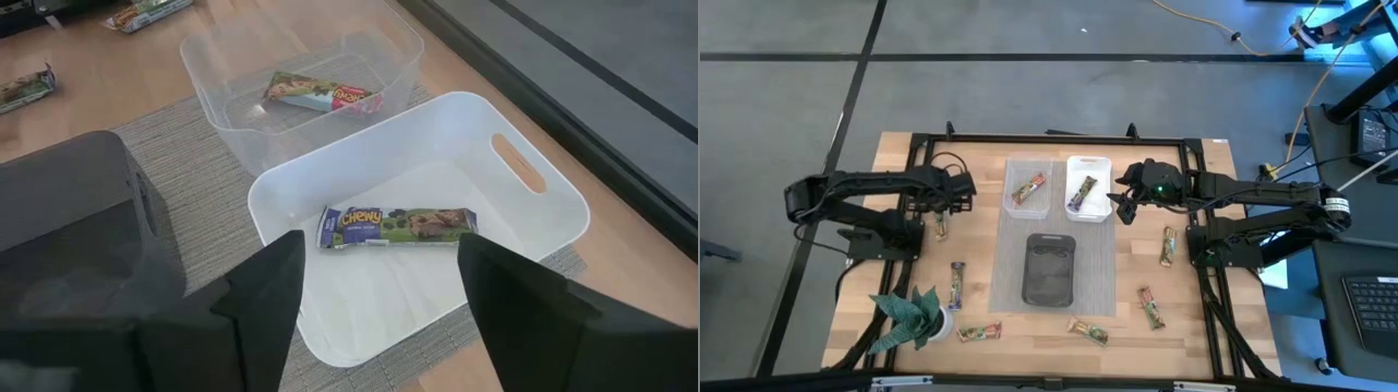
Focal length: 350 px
Only counting the approach direction, the blue-purple bar @ (398,228) is forward of the fingertip plane by 6.4 inches.
To line the gripper up with the blue-purple bar @ (398,228), it needs to move 1.2 inches to the right.
